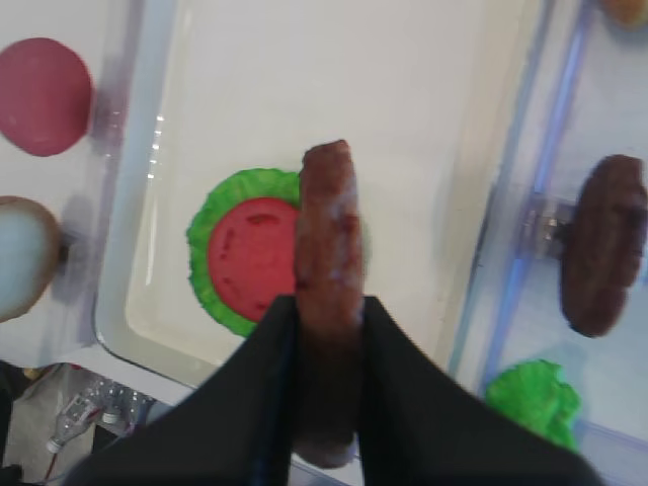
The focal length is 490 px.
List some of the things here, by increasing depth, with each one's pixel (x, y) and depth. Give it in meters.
1. brown bun: [605, 237], 0.214 m
2. green lettuce leaf: [533, 394], 0.282 m
3. clear plastic container: [583, 99], 0.293 m
4. white plastic tray: [422, 93], 0.317 m
5. dark red round slice: [250, 250], 0.326 m
6. green lettuce leaf: [243, 185], 0.333 m
7. dark red round slice: [46, 90], 0.334 m
8. brown bun: [48, 267], 0.384 m
9. white plastic tray: [70, 184], 0.393 m
10. clear plastic container: [136, 406], 0.408 m
11. clear plastic container: [110, 392], 0.415 m
12. clear plastic container: [76, 417], 0.435 m

